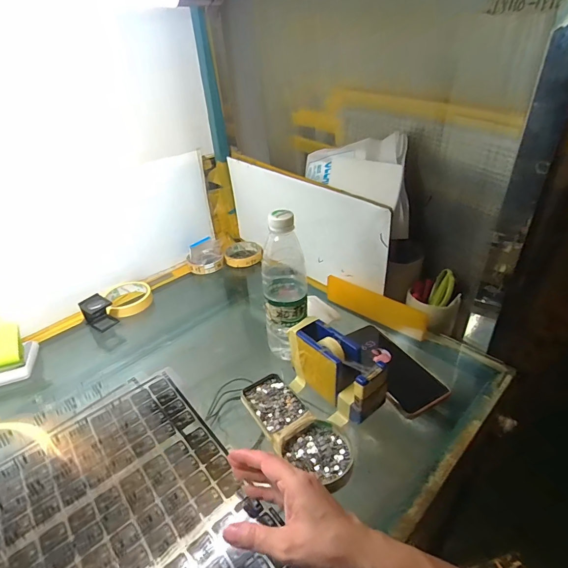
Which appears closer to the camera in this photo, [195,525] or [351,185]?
[195,525]

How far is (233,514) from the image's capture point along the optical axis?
0.376 meters

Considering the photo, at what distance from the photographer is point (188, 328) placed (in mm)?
912

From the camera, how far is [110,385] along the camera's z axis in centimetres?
76.6

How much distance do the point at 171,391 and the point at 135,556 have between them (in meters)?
0.204

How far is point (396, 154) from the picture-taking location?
59.9cm

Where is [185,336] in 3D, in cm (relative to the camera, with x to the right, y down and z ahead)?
(-24.6, 13.1, 90.7)

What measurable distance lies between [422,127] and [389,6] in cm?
20.2

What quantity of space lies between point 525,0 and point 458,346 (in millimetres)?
458

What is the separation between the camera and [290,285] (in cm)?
54.6

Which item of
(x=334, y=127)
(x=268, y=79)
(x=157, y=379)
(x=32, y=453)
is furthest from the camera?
(x=268, y=79)

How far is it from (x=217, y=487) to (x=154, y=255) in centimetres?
63.6

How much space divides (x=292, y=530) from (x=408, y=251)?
47.4 cm

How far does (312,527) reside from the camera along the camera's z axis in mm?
295

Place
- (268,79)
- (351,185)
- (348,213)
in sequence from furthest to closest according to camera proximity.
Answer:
1. (268,79)
2. (351,185)
3. (348,213)

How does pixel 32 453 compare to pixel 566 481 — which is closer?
pixel 32 453

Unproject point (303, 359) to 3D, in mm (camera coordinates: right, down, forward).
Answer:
(27, 102, 492)

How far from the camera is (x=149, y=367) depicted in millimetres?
834

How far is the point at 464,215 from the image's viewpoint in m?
0.575

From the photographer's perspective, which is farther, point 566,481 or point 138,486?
point 566,481

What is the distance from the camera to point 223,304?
984 mm

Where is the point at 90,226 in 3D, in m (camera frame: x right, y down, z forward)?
(-0.452, -0.134, 0.848)

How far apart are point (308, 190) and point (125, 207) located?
46.5 centimetres
